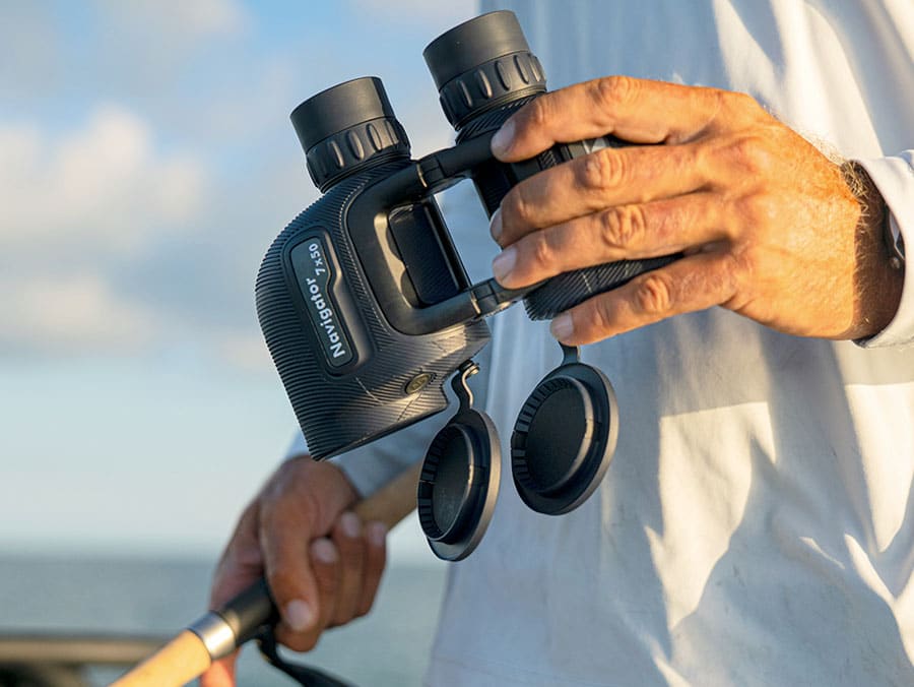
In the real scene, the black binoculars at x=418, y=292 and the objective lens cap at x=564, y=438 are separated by 0.084 metres, point to point.
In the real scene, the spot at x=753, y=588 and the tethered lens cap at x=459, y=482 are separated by 0.143 metres, point to point.
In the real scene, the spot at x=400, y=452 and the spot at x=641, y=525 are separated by 0.210 metres, point to point.
